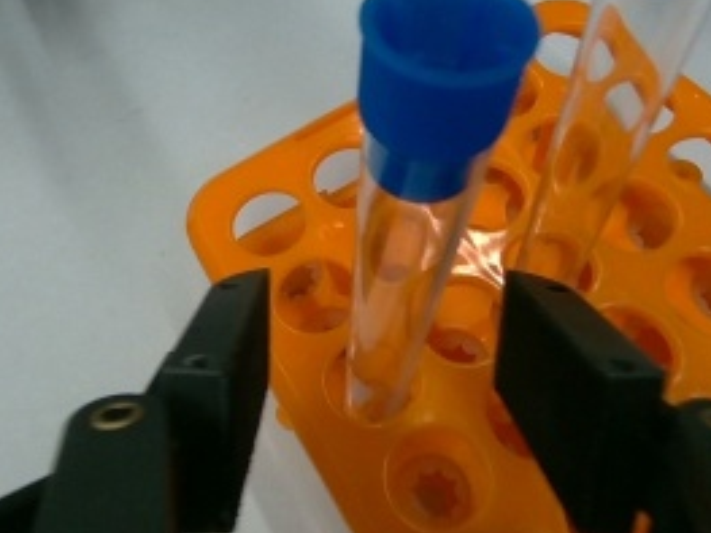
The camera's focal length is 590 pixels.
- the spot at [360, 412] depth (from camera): 114 millimeters.
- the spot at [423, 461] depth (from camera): 112 millimeters.
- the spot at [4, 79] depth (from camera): 236 millimeters.
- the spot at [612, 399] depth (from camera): 66 millimeters.
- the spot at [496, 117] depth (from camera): 54 millimeters.
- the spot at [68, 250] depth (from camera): 195 millimeters.
